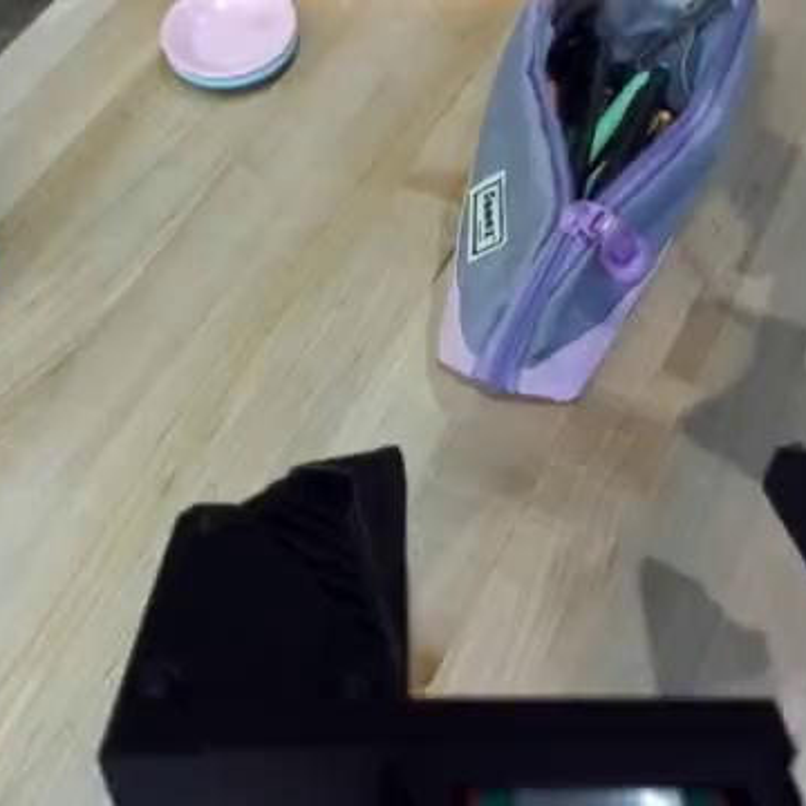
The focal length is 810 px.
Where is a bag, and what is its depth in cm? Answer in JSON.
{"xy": [558, 249], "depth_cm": 31.8}
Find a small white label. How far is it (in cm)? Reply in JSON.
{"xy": [489, 191], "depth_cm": 36.4}
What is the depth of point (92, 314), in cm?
41.5
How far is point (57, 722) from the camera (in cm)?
33.1
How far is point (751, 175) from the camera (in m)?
0.430
